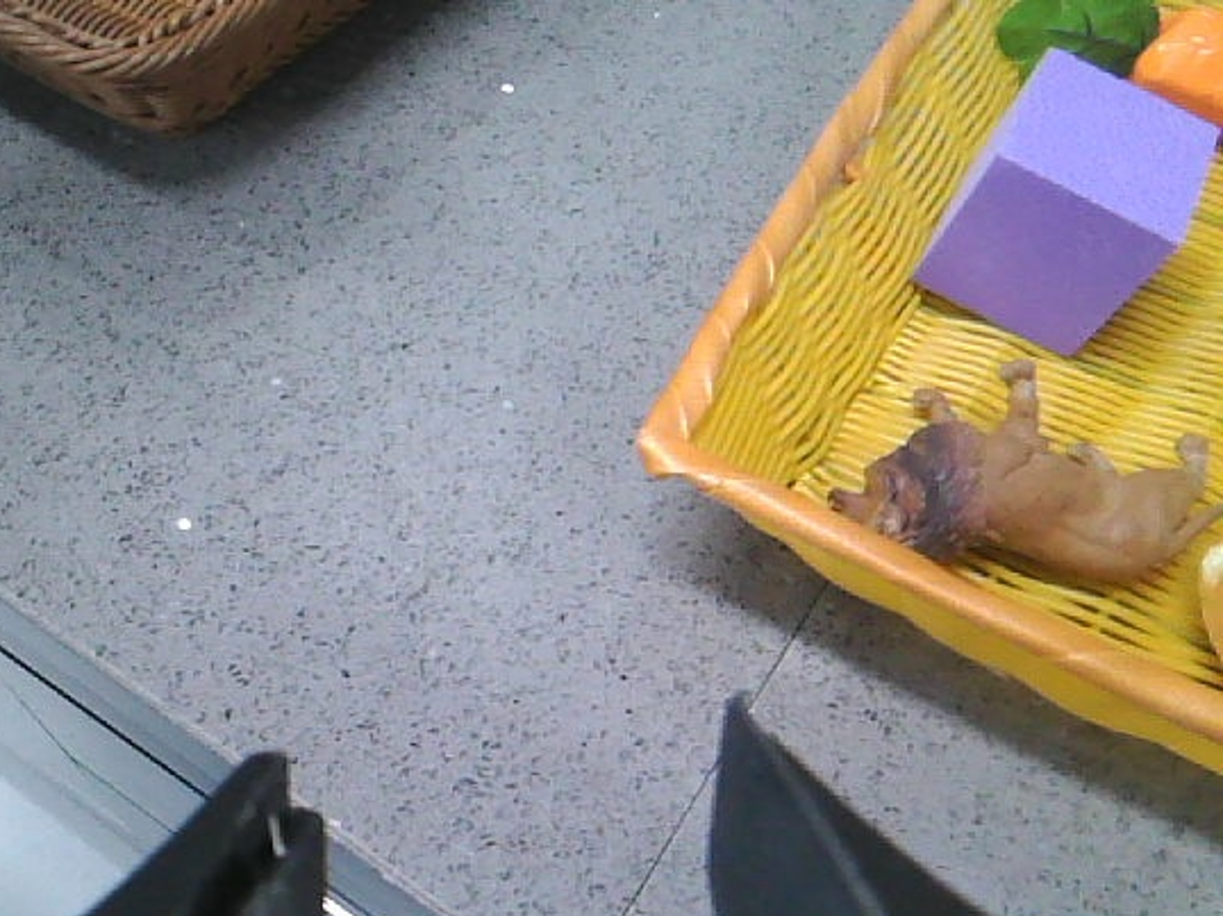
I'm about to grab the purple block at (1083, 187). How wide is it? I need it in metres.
0.061 metres
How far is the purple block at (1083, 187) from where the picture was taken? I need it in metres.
0.335 metres
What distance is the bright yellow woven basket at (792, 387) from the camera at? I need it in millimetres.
336 millimetres
